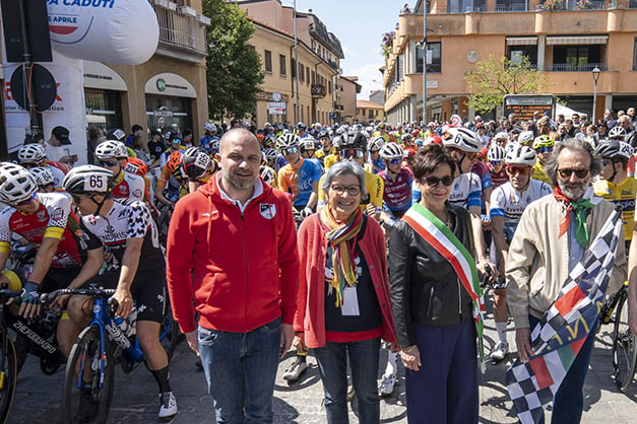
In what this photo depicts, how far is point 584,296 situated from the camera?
308 centimetres

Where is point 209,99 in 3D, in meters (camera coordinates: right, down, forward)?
(-5.43, -5.78, 32.33)

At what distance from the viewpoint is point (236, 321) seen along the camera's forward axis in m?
3.20

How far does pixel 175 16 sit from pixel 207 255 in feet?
57.4

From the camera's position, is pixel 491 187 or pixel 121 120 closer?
pixel 491 187

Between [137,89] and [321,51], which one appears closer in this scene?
[137,89]

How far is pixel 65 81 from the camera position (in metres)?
9.74

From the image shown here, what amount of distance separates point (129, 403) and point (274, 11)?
53.4 m

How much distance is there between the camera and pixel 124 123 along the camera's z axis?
17.1 meters

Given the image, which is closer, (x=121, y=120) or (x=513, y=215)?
(x=513, y=215)

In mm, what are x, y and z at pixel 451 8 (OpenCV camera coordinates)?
(9944, -14963, 43356)

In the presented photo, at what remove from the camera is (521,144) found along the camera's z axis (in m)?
5.20

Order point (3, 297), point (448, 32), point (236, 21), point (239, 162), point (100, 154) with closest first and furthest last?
1. point (239, 162)
2. point (3, 297)
3. point (100, 154)
4. point (236, 21)
5. point (448, 32)

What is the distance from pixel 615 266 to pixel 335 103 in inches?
2764

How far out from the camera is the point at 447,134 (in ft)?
17.9

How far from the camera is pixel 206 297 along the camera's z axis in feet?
10.6

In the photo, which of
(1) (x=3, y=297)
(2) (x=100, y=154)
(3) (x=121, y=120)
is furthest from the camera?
(3) (x=121, y=120)

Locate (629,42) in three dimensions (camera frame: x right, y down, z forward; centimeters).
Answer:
(2135, -1172, 3850)

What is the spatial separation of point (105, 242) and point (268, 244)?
6.18 feet

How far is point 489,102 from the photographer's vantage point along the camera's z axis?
38768 mm

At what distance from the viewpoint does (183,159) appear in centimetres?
714

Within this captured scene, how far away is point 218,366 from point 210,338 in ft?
0.54

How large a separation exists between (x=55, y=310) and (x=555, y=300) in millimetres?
3534
